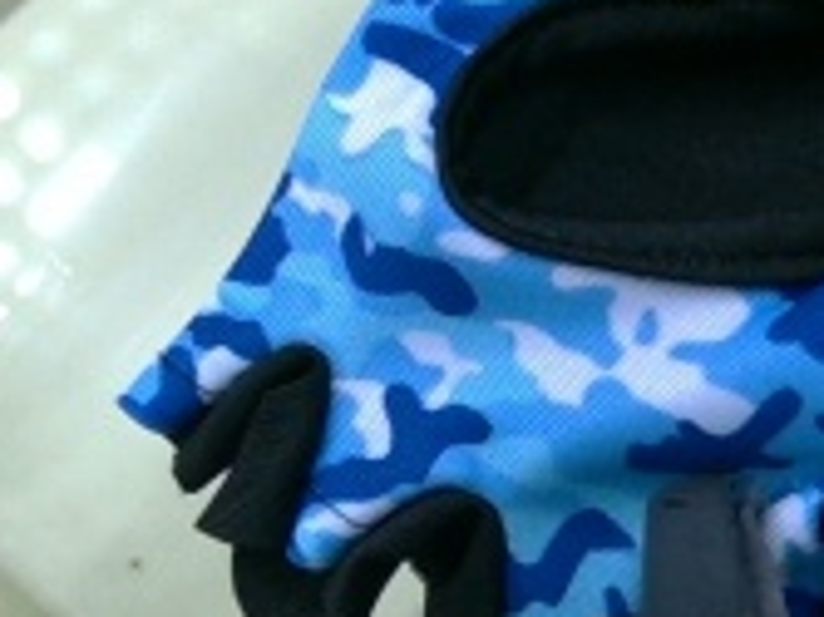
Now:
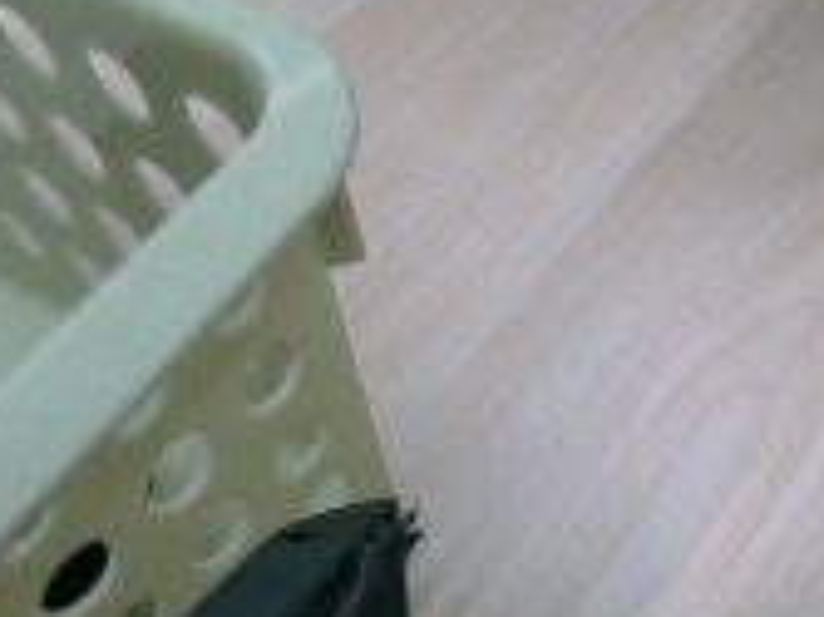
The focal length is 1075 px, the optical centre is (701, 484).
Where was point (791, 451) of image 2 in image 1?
out of view
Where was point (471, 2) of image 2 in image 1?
out of view
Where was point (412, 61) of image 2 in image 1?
out of view
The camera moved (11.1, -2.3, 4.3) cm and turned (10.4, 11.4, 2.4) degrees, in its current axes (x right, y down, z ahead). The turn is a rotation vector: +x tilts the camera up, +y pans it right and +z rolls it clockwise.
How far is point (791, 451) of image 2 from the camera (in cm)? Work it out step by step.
Match in image 1: out of view, so can't triangulate
Depth by eye ≈ 18.6 cm
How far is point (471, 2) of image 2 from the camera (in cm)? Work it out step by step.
Match in image 1: out of view, so can't triangulate
Depth by eye ≈ 24.5 cm
